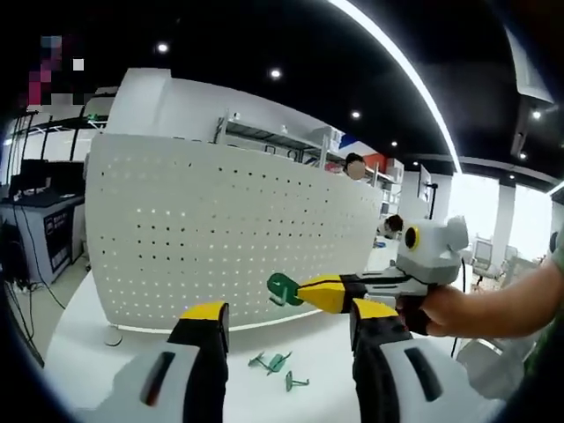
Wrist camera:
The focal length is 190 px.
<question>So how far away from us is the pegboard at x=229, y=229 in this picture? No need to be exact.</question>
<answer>31 cm</answer>
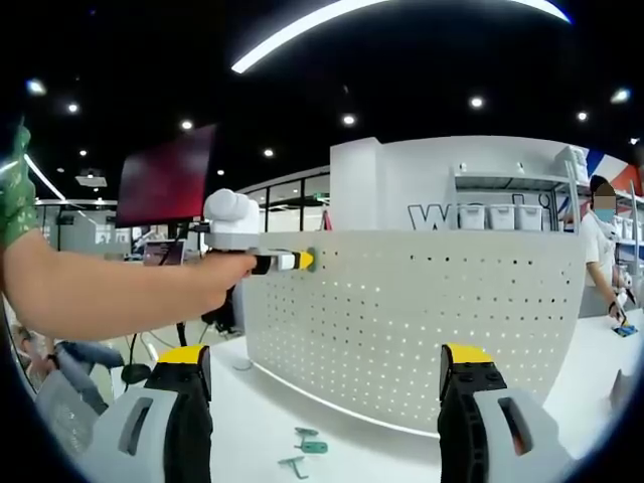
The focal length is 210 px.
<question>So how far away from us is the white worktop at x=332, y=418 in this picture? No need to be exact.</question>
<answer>33 cm</answer>
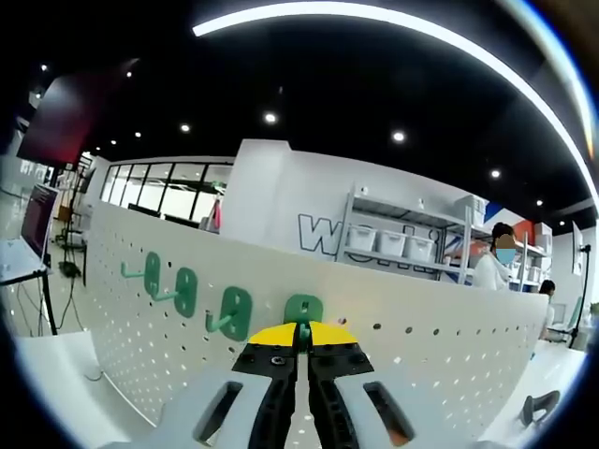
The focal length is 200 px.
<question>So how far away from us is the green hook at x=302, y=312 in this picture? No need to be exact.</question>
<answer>12 cm</answer>
